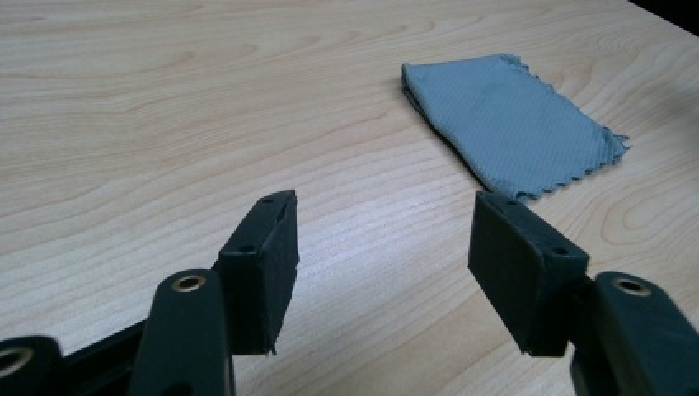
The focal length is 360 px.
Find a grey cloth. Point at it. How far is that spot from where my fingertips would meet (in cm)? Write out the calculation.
Where the fingertips would meet: pixel (382, 218), depth: about 11.2 cm
Grey cloth: pixel (530, 144), depth: about 22.4 cm
Forward = object depth - fingertip depth = 22.4 - 11.2 = 11.2 cm
Right of the fingertips: about 10.4 cm
Down from the fingertips: about -4.0 cm
Total distance = sqrt(forward^2 + right^2 + down^2) = sqrt(11.2^2 + 10.4^2 + (-4.0)^2) = 15.8 cm
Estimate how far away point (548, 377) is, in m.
0.136
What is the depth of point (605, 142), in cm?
23.6
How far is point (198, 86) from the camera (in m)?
0.209
